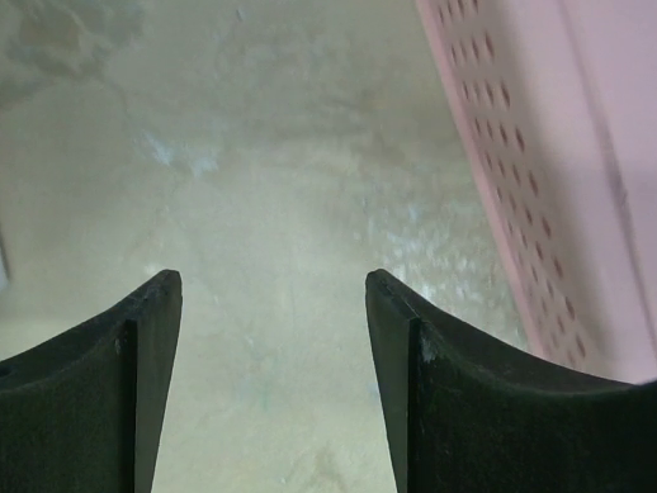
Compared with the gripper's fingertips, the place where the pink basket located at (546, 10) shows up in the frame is higher.
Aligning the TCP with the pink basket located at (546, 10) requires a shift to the right.
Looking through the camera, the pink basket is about 19.4 cm away.
